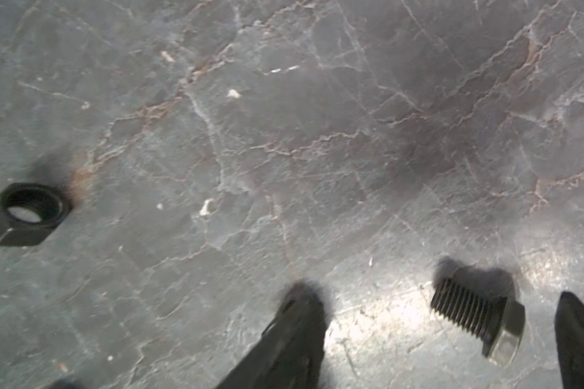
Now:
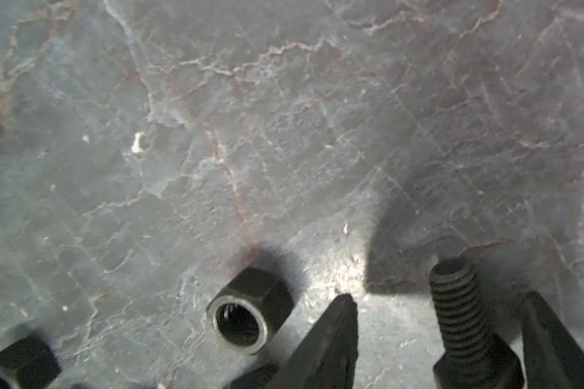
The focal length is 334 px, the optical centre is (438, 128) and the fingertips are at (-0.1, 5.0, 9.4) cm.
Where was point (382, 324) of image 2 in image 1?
[397, 335]
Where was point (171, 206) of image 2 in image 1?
[228, 256]
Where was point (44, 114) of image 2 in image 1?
[124, 189]
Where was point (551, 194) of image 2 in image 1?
[511, 225]
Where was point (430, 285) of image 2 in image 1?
[436, 298]
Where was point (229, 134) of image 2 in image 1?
[284, 197]
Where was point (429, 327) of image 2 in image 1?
[433, 332]
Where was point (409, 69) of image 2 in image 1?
[417, 148]
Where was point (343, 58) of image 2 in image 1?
[372, 142]
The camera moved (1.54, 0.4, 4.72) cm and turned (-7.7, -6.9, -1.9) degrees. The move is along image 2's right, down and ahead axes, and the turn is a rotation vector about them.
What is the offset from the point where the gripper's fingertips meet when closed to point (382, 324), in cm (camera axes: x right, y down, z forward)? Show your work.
In image 1: (397, 335)
Lens distortion: small
Without the rotation = (397, 335) rotated by (7.7, 6.9, 1.9) degrees = (433, 275)
Disparity in x = 433 − 382 = 51 px
Pixels from centre = 433 − 438 = -5 px
Depth = (focal length × move right − pixels from centre × move ahead) ÷ disparity = (334 × 1.54 − (-5) × 4.72) ÷ 51 = (514.36 − (-23.6)) ÷ 51 = 537.96 ÷ 51 = 10.5 cm
Right of the camera ≈ -1.8 cm
Down from the camera ≈ 5.8 cm
From the fingertips = (right, down, depth) − fingertips = (-1.8, 5.8, 10.5) − (-0.1, 5.0, 9.4) = (-1.7, 0.8, 1.1) cm
Would closing now pinch that exact spot? maybe
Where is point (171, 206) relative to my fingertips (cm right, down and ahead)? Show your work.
In image 1: (228, 256)
Lens distortion: small
Without the rotation = (228, 256) rotated by (7.7, 6.9, 1.9) degrees = (284, 195)
Disparity in x = 284 − 171 = 113 px
Pixels from centre = 284 − 438 = -154 px
Depth = (focal length × move right − pixels from centre × move ahead) ÷ disparity = (334 × 1.54 − (-154) × 4.72) ÷ 113 = (514.36 − (-726.88)) ÷ 113 = 1241.24 ÷ 113 = 11.0 cm
Right of the camera ≈ -8.8 cm
Down from the camera ≈ 2.4 cm
From the fingertips = (right, down, depth) − fingertips = (-8.8, 2.4, 11.0) − (-0.1, 5.0, 9.4) = (-8.7, -2.6, 1.6) cm
Would closing now pinch that exact spot? no
